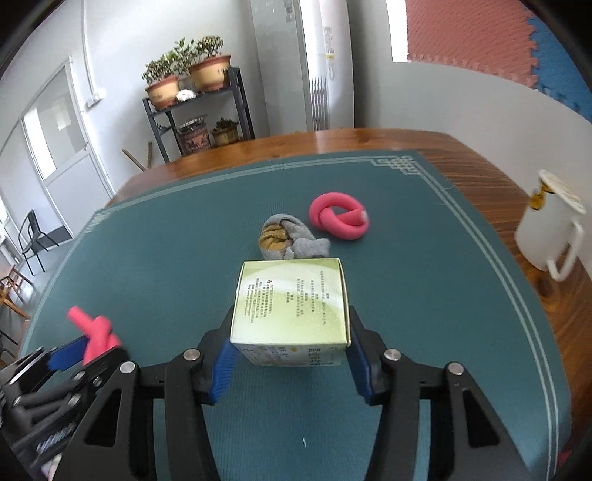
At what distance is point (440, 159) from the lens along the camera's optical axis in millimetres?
345

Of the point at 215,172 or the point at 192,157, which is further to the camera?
the point at 192,157

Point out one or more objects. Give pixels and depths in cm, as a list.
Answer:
- pale green cardboard box (292, 300): 9.7 cm
- green table mat (148, 241): 27.4 cm

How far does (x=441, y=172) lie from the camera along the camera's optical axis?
30.6 centimetres

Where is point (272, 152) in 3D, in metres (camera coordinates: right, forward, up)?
(-0.034, 0.428, 0.199)

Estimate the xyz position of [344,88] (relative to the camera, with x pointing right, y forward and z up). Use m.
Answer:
(0.281, 0.927, 0.842)

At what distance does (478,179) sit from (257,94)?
4.599 feet

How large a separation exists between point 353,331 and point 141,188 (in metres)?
0.551

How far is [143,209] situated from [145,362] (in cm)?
30.2

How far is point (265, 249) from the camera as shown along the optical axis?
0.624ft

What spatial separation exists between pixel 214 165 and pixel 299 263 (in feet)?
1.331

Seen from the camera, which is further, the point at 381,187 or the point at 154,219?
the point at 154,219

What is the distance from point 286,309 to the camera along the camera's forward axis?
95mm

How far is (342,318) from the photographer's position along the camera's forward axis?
0.090m

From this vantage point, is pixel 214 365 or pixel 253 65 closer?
pixel 214 365

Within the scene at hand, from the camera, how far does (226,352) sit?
8.3 centimetres

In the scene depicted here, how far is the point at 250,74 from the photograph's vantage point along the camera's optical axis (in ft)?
3.692

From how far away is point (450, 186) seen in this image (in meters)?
0.268
